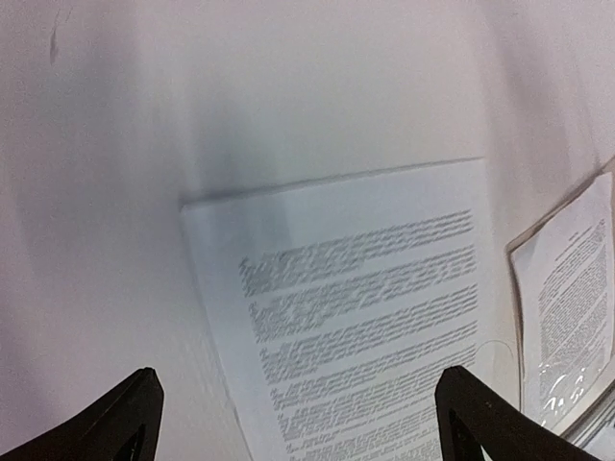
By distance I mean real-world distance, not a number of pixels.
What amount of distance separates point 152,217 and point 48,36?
0.15m

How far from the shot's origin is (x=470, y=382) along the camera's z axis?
76 mm

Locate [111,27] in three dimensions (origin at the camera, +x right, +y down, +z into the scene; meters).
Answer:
(-0.119, -0.126, 0.159)

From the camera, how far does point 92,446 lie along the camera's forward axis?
2.16 inches

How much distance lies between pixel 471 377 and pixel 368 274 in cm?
12.5

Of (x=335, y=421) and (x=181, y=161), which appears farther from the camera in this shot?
(x=335, y=421)

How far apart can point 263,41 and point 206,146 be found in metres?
0.08

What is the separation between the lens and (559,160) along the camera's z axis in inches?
9.67

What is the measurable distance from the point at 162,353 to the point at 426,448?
23.2 cm

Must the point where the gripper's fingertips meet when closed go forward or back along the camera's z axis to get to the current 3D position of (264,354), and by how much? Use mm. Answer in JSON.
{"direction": "forward", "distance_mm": 97}

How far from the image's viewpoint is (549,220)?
0.24 meters

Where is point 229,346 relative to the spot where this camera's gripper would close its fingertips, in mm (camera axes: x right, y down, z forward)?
(-41, 20, 92)

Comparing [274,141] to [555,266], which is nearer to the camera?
[274,141]

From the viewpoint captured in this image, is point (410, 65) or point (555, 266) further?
point (555, 266)

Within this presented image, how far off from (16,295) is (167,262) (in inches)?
4.40

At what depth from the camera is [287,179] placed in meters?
0.19

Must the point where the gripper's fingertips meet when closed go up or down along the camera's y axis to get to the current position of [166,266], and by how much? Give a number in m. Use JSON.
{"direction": "up", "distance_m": 0.029}

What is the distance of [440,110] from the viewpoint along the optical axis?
210 mm

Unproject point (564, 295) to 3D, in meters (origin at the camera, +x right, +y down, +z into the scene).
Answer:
(0.277, 0.073, 0.256)

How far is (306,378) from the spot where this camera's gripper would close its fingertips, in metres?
0.11

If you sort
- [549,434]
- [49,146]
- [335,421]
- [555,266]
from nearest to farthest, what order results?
1. [549,434]
2. [49,146]
3. [335,421]
4. [555,266]

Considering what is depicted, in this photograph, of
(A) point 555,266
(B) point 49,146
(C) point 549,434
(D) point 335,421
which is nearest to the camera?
(C) point 549,434

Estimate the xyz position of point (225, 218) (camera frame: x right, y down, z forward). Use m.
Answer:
(-0.041, -0.004, 0.182)

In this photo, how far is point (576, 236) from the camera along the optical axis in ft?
0.84

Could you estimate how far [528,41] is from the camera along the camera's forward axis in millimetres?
233

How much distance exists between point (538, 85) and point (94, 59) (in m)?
0.37

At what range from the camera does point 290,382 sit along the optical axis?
0.20 meters
